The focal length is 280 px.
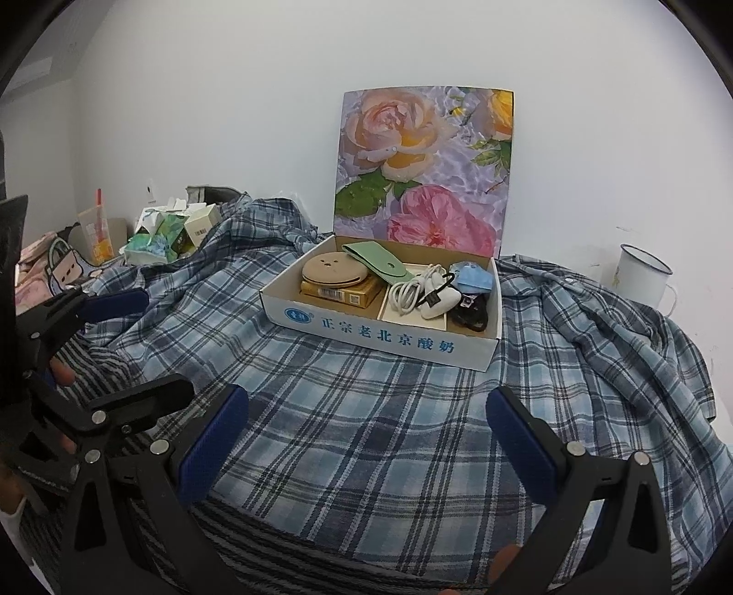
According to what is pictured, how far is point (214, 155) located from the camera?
591mm

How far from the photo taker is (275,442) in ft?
0.59

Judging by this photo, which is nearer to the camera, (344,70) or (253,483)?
(253,483)

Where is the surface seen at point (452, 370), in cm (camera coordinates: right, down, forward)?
(7.8, 5.8, 24.0)

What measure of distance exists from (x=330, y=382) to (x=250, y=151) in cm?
58.3

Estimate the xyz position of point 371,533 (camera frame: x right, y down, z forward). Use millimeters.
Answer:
(3, 132, 123)

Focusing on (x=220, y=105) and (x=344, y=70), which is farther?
(x=220, y=105)

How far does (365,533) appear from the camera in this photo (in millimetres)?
123

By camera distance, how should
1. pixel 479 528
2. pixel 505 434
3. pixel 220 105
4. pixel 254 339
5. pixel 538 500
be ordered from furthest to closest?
pixel 220 105
pixel 254 339
pixel 479 528
pixel 505 434
pixel 538 500

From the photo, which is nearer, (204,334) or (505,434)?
(505,434)

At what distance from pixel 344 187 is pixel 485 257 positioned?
273mm

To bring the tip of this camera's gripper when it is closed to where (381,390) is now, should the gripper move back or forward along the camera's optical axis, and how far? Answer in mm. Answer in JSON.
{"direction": "forward", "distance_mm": 94}

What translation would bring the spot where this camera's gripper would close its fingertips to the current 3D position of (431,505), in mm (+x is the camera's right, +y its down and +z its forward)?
(39, 86, 8)

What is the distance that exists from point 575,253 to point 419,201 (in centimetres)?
30.3

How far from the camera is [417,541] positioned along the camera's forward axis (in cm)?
11.7

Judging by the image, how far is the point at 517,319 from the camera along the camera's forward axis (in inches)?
11.87

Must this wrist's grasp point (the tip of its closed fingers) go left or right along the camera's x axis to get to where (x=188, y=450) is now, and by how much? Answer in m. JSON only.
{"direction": "left", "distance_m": 0.052}

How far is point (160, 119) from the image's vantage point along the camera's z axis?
1.961ft

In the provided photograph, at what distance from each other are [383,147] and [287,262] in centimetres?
25.0

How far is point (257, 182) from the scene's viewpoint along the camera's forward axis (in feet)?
1.91

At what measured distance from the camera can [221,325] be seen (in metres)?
0.30

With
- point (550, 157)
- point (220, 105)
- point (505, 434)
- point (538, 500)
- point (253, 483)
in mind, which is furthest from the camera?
point (220, 105)

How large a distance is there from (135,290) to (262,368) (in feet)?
0.44

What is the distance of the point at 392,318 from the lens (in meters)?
0.30

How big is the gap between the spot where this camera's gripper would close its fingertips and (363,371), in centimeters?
11.6

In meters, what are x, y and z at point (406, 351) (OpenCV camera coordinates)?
(0.036, 0.041, 0.251)

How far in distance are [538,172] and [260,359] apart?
488mm
